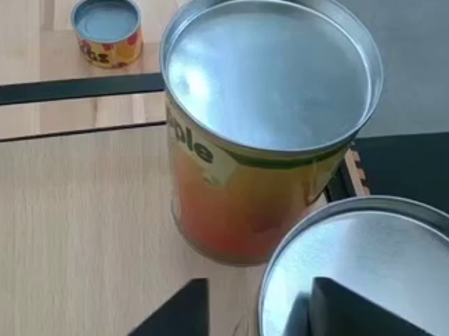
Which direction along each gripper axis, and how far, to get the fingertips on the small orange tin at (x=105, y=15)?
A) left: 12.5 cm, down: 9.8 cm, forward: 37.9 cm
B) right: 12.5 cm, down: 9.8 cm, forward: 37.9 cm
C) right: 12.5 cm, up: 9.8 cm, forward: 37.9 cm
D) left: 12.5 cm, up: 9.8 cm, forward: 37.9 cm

D

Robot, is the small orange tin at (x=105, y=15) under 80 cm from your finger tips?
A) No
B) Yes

B

